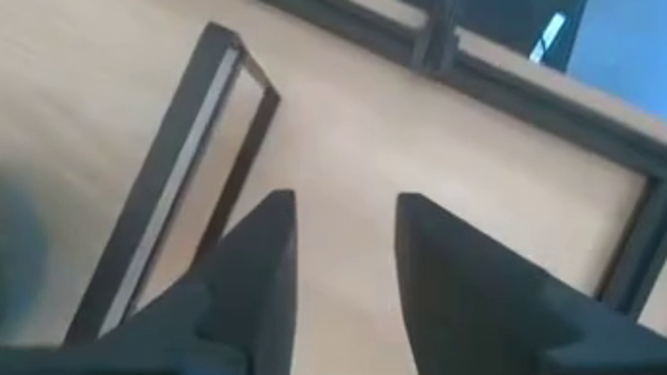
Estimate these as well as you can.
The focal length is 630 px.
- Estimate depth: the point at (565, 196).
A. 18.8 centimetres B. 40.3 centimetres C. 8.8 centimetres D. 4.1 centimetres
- B
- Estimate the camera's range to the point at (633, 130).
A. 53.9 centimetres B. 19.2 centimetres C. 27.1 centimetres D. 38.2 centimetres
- D
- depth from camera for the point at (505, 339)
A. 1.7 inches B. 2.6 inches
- B
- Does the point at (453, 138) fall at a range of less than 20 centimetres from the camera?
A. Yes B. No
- B
